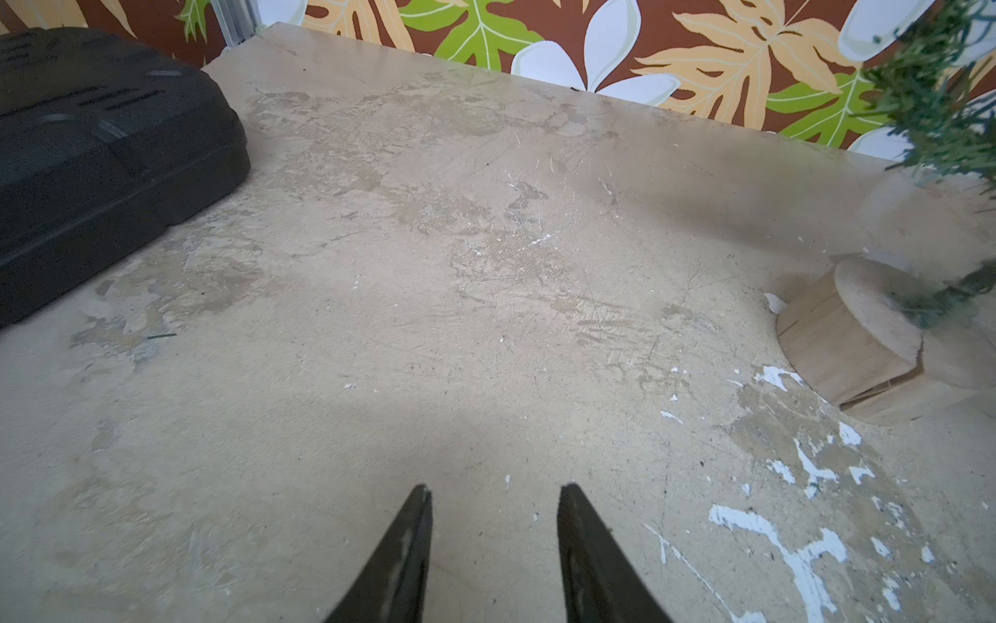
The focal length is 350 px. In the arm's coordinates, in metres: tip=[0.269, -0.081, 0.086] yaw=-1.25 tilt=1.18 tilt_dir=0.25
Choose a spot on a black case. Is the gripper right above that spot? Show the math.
Black case: pixel (122, 137)
Going straight down, the gripper lands at: (467, 551)
Gap right in the picture ≈ -0.199 m
Gap up in the picture ≈ 0.164 m
Picture right, in the arm's axes = (cos(yaw), sin(yaw)) = (cos(-1.25), sin(-1.25)) = (0.315, -0.949)
Picture up, in the arm's axes = (-sin(yaw), cos(yaw)) = (0.949, 0.315)
Move = gap right × picture right + gap up × picture up = -0.199 × (0.315, -0.949) + 0.164 × (0.949, 0.315) = (0.093, 0.241) m
Target = tip + move = (0.269, -0.081) + (0.093, 0.241) = (0.362, 0.160) m
Distance to move = √(0.093² + 0.241²) = 0.258 m
Lined up (within 0.02 m)? 0.258 ≥ 0.02, so no
